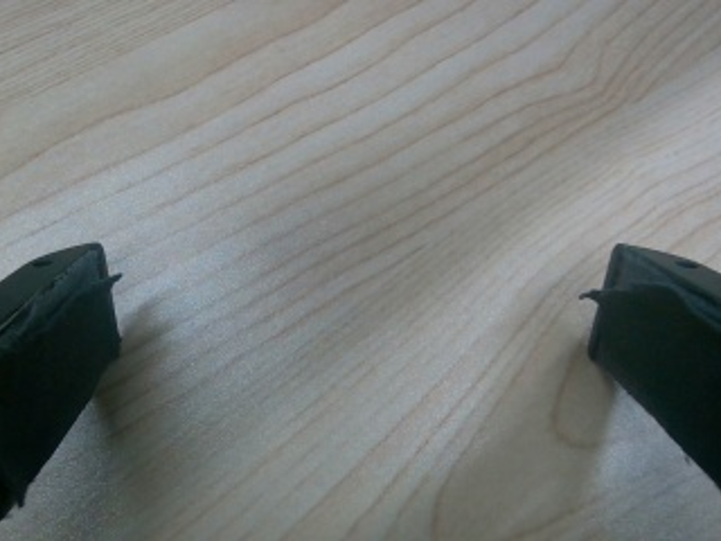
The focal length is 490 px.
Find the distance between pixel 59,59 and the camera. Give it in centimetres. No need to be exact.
Its depth is about 12 centimetres.
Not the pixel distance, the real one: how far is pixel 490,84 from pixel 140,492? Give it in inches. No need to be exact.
5 inches
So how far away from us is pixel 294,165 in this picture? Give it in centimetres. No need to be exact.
It's roughly 11 centimetres from the lens.
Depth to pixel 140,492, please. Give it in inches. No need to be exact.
Depth: 3 inches.
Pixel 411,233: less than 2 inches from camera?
no
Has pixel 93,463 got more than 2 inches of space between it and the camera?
yes
